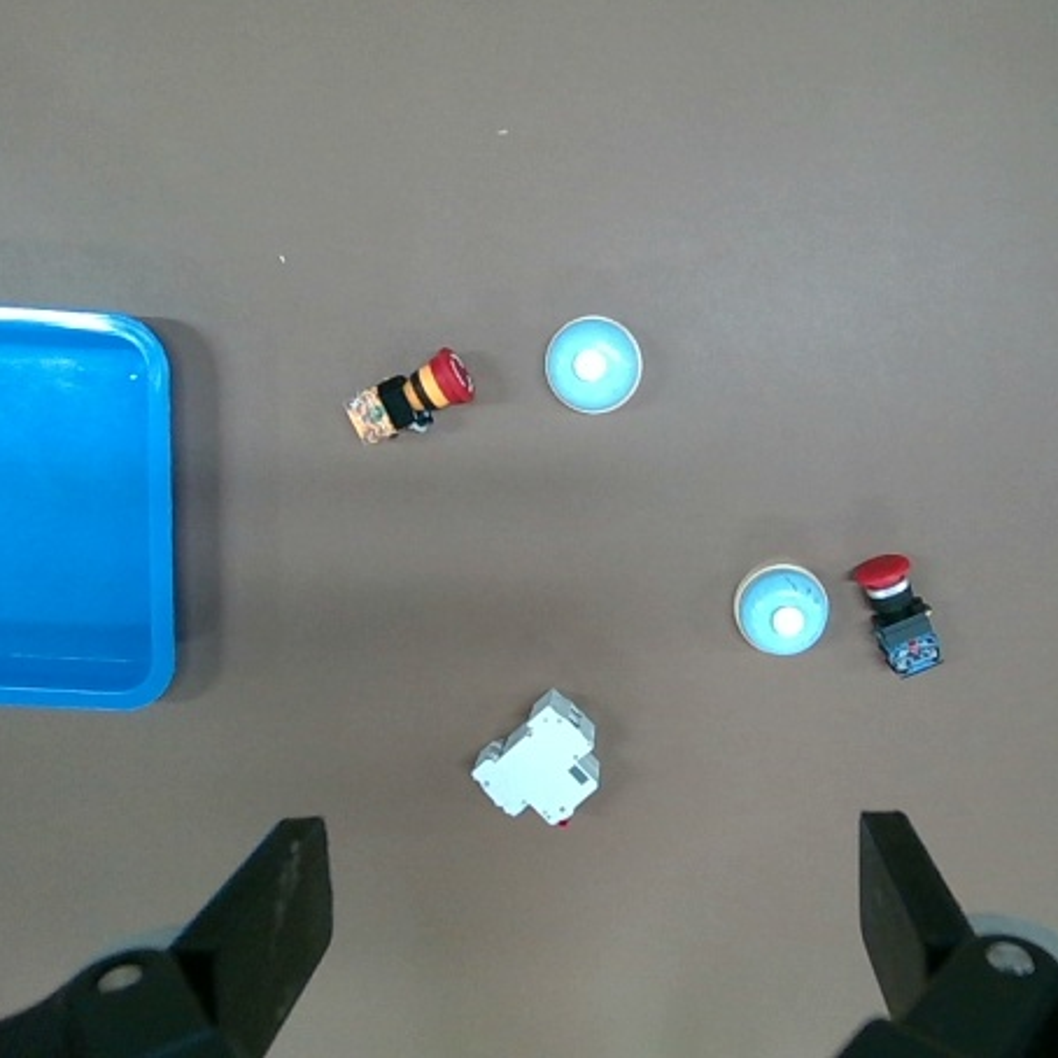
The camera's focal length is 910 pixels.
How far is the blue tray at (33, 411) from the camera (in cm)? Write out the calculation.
Physical size ≈ 25.8 cm
Opposite edges: (38, 311), (38, 704)
Size in the image = 704 − 311 = 393 px
Distance = focal length × physical size ÷ size in the image = 910 × 25.8 ÷ 393 = 59.7 cm
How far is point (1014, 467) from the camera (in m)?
0.62
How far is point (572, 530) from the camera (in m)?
0.62
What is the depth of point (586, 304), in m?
0.60
